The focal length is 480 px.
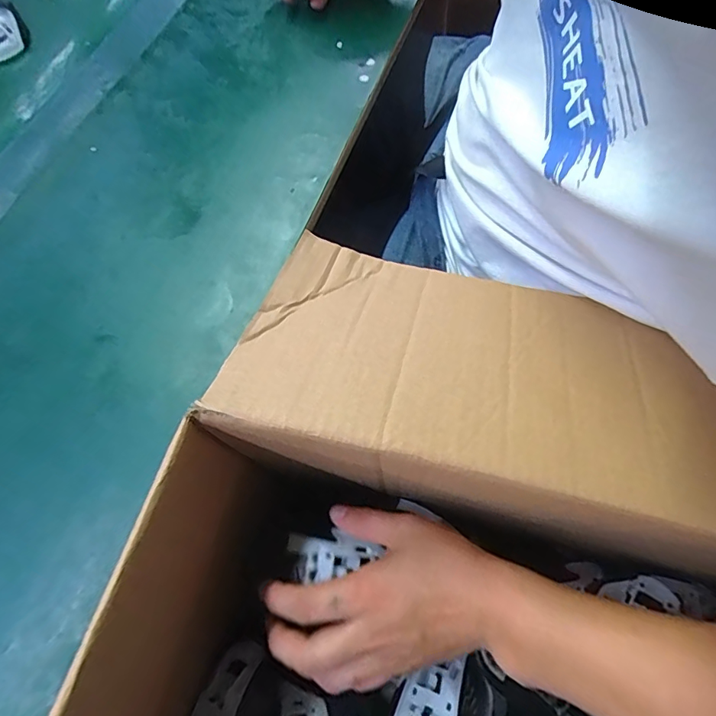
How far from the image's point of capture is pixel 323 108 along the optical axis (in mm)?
463

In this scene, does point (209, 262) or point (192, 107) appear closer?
point (209, 262)

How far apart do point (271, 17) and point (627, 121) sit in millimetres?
444

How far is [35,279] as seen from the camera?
406mm

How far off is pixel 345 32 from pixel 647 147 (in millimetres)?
415

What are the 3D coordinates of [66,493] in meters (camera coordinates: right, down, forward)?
(-0.201, 0.090, 0.355)

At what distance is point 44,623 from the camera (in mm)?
329

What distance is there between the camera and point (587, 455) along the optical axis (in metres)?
0.269

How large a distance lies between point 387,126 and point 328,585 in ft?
1.630

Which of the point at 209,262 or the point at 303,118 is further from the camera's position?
the point at 303,118

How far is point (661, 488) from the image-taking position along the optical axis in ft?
0.832

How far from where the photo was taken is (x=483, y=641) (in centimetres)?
32.2

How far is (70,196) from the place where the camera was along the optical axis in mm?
426

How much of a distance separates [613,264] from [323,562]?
0.291m

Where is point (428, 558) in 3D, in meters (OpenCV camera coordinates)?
(0.049, 0.135, 0.340)

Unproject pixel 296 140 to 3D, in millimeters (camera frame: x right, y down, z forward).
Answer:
(-61, -218, 458)

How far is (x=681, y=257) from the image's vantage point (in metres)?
0.193

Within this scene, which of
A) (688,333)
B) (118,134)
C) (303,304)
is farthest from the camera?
(118,134)

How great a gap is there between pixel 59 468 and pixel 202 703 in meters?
0.214

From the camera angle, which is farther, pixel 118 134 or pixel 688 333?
pixel 118 134

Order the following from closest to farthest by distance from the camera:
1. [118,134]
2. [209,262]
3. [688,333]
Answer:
[688,333] → [209,262] → [118,134]

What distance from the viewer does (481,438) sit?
0.272m

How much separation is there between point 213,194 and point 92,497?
264 mm
